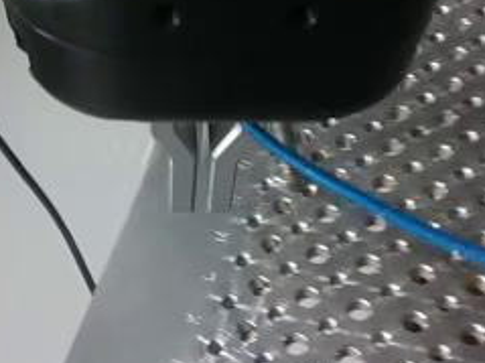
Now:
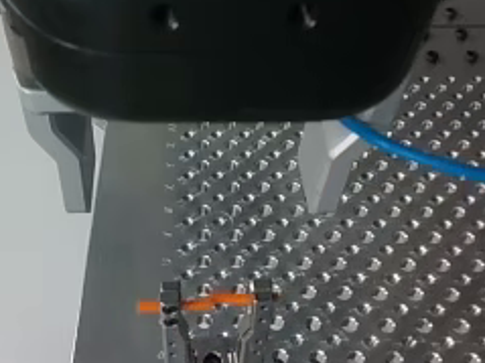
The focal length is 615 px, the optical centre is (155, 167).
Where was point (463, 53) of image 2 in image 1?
out of view
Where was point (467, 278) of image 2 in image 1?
out of view
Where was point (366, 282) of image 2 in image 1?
out of view
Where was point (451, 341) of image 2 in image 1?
out of view
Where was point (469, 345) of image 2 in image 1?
out of view
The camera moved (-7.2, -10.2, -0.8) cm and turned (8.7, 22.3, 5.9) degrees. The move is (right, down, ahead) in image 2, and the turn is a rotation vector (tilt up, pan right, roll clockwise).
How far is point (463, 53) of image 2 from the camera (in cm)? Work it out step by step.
Same point in image 1: out of view, so can't triangulate
Estimated depth ≈ 49.8 cm
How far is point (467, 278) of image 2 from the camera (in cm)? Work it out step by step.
Same point in image 1: out of view, so can't triangulate
Estimated depth ≈ 36.3 cm
